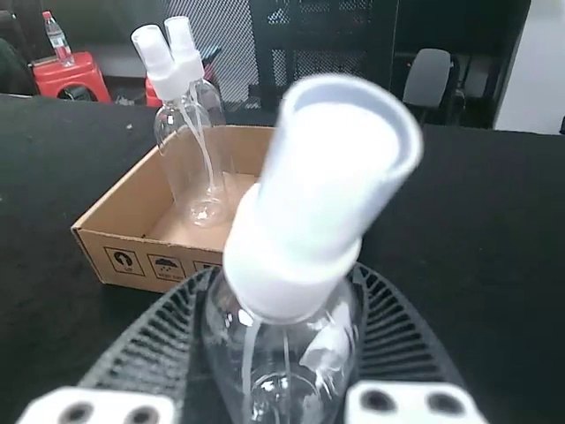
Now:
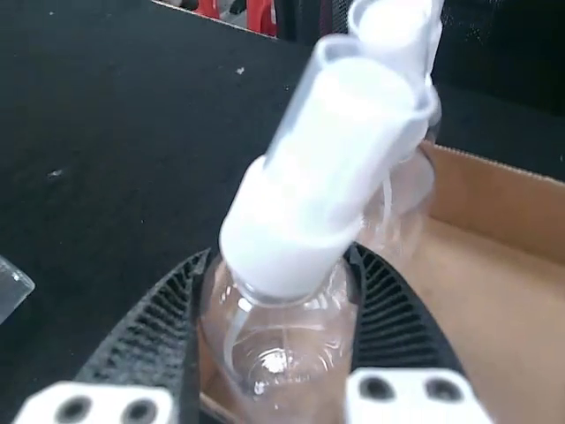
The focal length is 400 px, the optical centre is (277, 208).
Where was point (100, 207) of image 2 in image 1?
[30, 201]
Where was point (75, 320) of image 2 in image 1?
[23, 258]
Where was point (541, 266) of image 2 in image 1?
hidden
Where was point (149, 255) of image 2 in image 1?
[70, 215]
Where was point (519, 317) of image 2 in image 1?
hidden
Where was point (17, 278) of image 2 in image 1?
out of view
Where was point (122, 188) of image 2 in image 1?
[45, 188]
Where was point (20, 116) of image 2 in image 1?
out of view
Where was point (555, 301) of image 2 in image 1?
hidden
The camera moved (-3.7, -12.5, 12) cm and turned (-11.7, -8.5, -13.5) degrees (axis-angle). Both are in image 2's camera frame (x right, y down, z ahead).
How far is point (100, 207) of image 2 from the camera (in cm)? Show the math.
Match in image 1: (30, 201)
Lens distortion: small
Without the rotation = (30, 201) rotated by (11.7, 8.5, 13.5) degrees = (115, 73)
Disparity in y = 73 − 207 = -134 px
Pixels from centre = 73 − 208 = -135 px
Depth = (focal length × move down − pixels from centre × move ahead) ÷ disparity = (400 × (-12.5) − (-135) × 12) ÷ (-134) = (-5000 − (-1620)) ÷ (-134) = -3380 ÷ (-134) = 25.2 cm
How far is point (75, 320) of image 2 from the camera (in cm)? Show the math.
Match in image 1: (23, 258)
Lens distortion: small
Without the rotation = (23, 258) rotated by (11.7, 8.5, 13.5) degrees = (102, 126)
Disparity in y = 126 − 320 = -194 px
Pixels from centre = 126 − 208 = -82 px
Depth = (focal length × move down − pixels from centre × move ahead) ÷ disparity = (400 × (-12.5) − (-82) × 12) ÷ (-194) = (-5000 − (-984)) ÷ (-194) = -4016 ÷ (-194) = 20.7 cm
